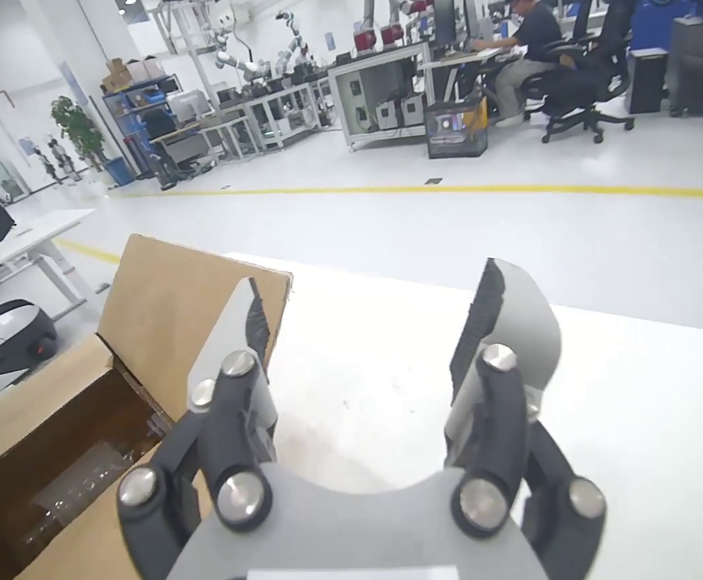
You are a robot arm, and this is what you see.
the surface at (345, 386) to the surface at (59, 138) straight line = 7.56 m
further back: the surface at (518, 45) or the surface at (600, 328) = the surface at (518, 45)
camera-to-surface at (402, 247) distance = 1.81 m
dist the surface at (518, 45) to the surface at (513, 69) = 0.21 m
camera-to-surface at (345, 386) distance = 0.41 m
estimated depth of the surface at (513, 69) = 2.78 m
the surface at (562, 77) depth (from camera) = 2.35 m
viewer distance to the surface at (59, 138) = 5.38 m
